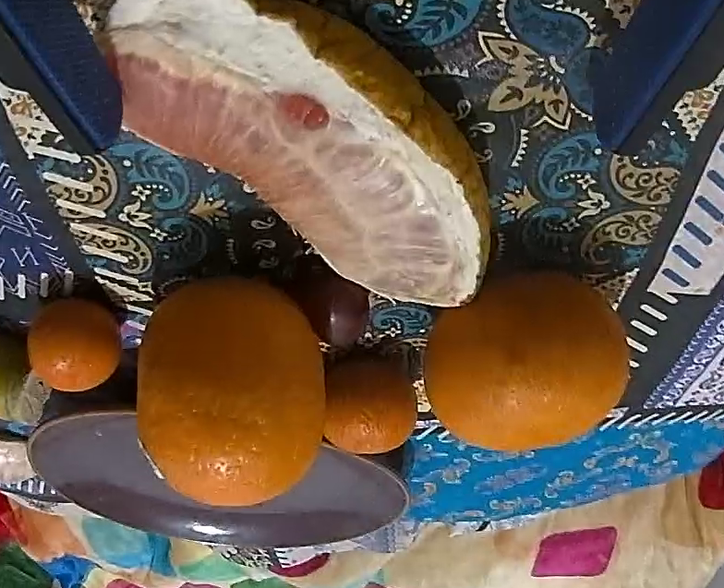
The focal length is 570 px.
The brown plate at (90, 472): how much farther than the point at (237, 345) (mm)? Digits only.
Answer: 134
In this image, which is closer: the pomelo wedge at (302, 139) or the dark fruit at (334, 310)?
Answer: pomelo wedge
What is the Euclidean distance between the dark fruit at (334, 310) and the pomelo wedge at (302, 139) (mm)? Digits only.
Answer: 66
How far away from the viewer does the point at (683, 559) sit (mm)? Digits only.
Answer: 562
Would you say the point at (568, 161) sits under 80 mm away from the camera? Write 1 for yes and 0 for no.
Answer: 0
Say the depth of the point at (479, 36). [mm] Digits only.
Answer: 109
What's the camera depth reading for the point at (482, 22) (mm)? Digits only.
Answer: 106
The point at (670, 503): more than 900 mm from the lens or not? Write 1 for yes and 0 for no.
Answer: 0
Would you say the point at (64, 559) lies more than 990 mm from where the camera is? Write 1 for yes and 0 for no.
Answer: 0
